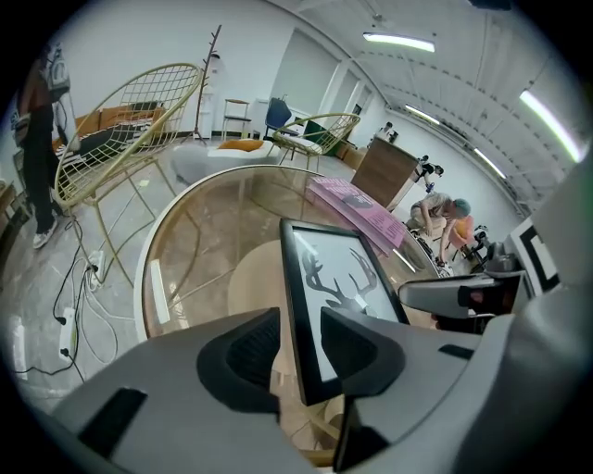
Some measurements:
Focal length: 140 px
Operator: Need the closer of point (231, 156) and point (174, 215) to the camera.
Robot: point (174, 215)
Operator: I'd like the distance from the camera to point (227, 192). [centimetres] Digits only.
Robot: 24.5
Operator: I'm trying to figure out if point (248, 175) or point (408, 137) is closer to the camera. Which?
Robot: point (248, 175)
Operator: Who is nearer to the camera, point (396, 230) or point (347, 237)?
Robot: point (347, 237)
